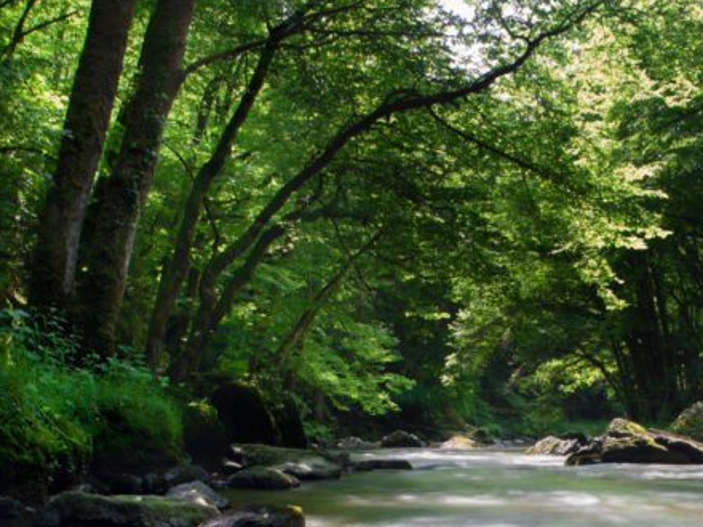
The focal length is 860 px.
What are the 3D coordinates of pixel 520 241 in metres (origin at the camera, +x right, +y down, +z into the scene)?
(2.73, -0.35, 13.69)

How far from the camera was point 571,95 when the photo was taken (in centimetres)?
1249

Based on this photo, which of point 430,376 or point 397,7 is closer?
point 397,7

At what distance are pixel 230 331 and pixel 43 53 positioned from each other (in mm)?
9019

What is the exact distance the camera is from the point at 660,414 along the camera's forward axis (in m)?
25.0

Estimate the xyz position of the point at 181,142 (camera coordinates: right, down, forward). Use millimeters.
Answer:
(-3063, -2235, 17081)

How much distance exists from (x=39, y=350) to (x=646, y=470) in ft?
31.8

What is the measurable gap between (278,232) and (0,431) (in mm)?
9995

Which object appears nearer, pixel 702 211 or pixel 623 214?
pixel 623 214

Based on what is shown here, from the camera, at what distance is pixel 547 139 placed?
1243 cm

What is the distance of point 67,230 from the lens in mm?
9105

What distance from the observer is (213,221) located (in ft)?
55.6

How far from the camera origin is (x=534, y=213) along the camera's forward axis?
42.5 feet

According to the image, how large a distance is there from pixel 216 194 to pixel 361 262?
10.2 feet

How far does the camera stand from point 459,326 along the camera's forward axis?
25809 millimetres

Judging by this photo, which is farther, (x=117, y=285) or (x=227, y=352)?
(x=227, y=352)

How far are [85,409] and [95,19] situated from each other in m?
4.01

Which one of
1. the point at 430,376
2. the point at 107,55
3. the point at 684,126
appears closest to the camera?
the point at 107,55

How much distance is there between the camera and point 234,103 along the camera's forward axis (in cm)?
1772

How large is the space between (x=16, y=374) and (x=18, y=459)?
0.61 meters

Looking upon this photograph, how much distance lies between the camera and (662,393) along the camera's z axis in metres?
25.4

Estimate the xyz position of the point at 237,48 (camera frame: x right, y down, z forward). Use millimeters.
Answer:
(-1508, -2975, 12612)

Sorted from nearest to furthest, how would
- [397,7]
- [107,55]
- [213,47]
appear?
[107,55]
[397,7]
[213,47]
